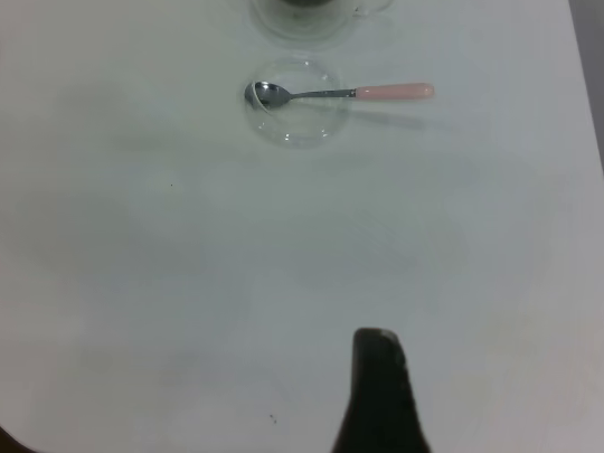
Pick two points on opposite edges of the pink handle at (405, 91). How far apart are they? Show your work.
True size ≈ 6.1 cm
Edges: (356, 94), (434, 90)
Apparent size = sqrt((434 - 356)^2 + (94 - 90)^2) = 78 px
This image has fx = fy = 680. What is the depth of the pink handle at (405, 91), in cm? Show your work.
Depth = focal length * true size / apparent size = 680 * 6.1 / 78 = 53.2 cm
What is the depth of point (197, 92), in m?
0.555
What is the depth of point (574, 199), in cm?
52.4
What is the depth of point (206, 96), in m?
0.553
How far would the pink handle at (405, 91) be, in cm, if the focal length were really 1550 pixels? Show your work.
Depth = focal length * true size / apparent size = 1550 * 6.1 / 78 = 121.2 cm
